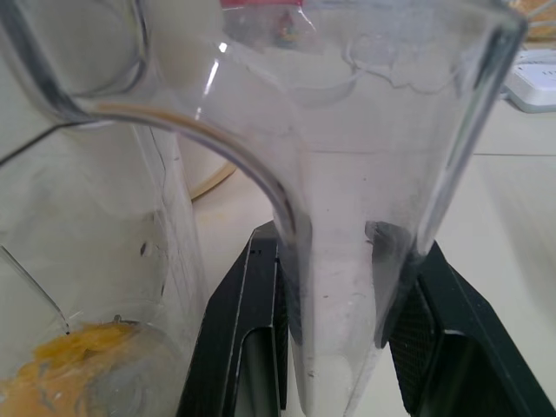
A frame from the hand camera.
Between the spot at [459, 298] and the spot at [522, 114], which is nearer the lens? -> the spot at [459, 298]
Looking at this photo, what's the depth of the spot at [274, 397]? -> 6.9 cm
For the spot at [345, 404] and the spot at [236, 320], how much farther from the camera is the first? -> 3.1 cm
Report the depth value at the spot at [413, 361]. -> 6.6 cm
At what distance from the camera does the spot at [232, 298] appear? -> 6.4 cm
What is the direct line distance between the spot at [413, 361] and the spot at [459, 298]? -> 1.5 cm
